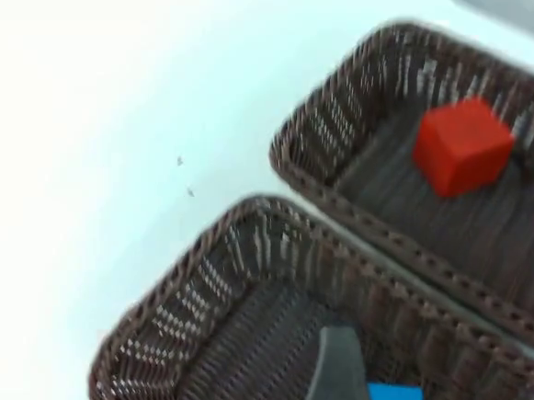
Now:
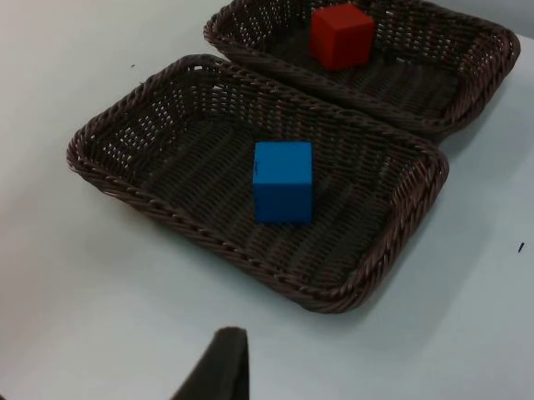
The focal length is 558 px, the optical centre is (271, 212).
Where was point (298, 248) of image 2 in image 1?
out of view
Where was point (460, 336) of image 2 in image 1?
out of view
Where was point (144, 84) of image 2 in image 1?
[190, 253]
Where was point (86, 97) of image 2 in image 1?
[122, 216]
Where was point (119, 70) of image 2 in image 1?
[162, 168]
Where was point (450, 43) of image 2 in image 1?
out of view
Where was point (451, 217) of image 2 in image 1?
out of view
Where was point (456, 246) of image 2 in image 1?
out of view
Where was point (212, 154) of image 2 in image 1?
[279, 339]
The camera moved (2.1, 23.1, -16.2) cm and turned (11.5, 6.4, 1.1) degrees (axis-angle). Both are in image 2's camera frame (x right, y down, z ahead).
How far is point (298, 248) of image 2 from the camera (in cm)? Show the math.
Match in image 1: out of view, so can't triangulate
Depth ≈ 46.7 cm
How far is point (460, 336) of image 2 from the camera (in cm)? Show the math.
Match in image 1: out of view, so can't triangulate
Depth ≈ 42.5 cm
